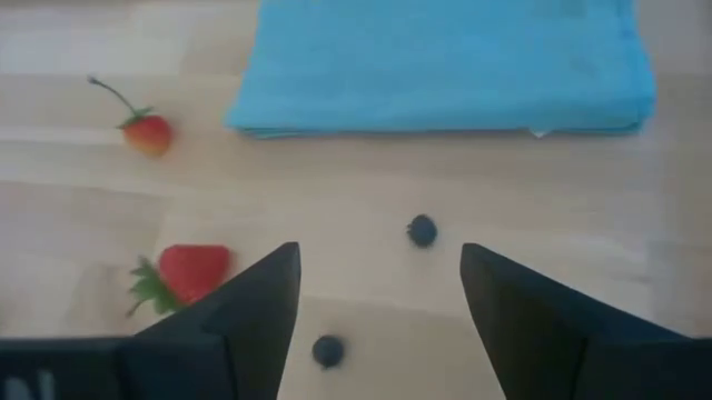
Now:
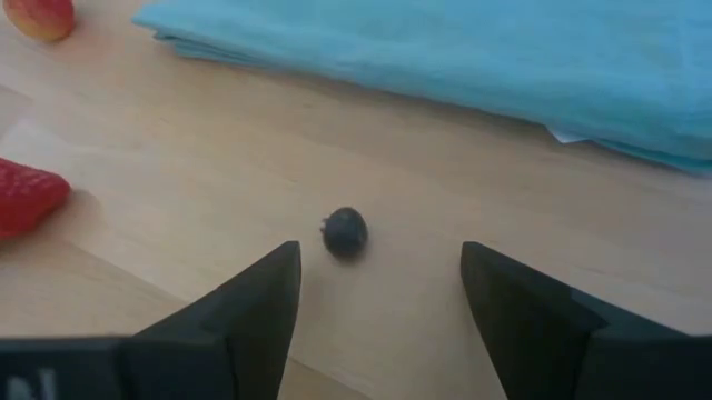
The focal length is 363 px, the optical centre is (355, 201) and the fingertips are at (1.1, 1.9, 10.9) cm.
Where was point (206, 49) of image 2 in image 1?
[275, 131]
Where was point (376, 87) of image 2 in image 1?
[404, 130]
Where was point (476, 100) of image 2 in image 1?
[475, 124]
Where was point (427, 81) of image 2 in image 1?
[440, 119]
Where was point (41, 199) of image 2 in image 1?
[218, 264]
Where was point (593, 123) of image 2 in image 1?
[557, 121]
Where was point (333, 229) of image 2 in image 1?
[416, 230]
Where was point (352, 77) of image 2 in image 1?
[384, 127]
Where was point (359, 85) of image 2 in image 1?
[392, 130]
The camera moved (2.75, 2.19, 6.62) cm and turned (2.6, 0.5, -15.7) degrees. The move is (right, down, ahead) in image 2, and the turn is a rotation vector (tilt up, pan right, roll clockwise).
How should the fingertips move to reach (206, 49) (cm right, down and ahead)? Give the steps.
Match in image 1: (275, 131)
Lens distortion: small
With the camera's turn undone = (275, 131) rotated by (-2.6, -0.5, 15.7) degrees = (292, 128)
Shift in x = 292 − 206 = 86 px
Pixels from centre = 292 − 355 = -63 px
Depth = (focal length × move right − pixels from centre × move ahead) ÷ shift = (363 × 2.75 − (-63) × 6.62) ÷ 86 = (998.25 − (-417.06)) ÷ 86 = 1415.31 ÷ 86 = 16.5 cm
Right of the camera = (x − centre x) × depth ÷ focal length = (206 − 355) × 16.5 ÷ 363 = -6.8 cm
Down from the camera = (y − centre y) × depth ÷ focal length = (49 − 201) × 16.5 ÷ 363 = -6.9 cm
From the fingertips = (right, down, depth) − fingertips = (-6.8, -6.9, 16.5) − (1.1, 1.9, 10.9) = (-7.9, -8.8, 5.6) cm
Would closing now pinch that exact spot? no
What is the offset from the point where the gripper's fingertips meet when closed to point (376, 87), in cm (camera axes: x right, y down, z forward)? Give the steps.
Match in image 1: (404, 130)
Lens distortion: small
With the camera's turn undone = (404, 130) rotated by (-2.6, -0.5, 15.7) degrees = (415, 162)
Shift in y = 162 − 87 = 75 px
Pixels from centre = 162 − 201 = -39 px
Depth = (focal length × move down − pixels from centre × move ahead) ÷ shift = (363 × 2.19 − (-39) × 6.62) ÷ 75 = (794.97 − (-258.18)) ÷ 75 = 1053.15 ÷ 75 = 14.0 cm
Right of the camera = (x − centre x) × depth ÷ focal length = (376 − 355) × 14.0 ÷ 363 = 0.8 cm
Down from the camera = (y − centre y) × depth ÷ focal length = (87 − 201) × 14.0 ÷ 363 = -4.4 cm
From the fingertips = (right, down, depth) − fingertips = (0.8, -4.4, 14.0) − (1.1, 1.9, 10.9) = (-0.3, -6.3, 3.1) cm
Would closing now pinch that exact spot? no
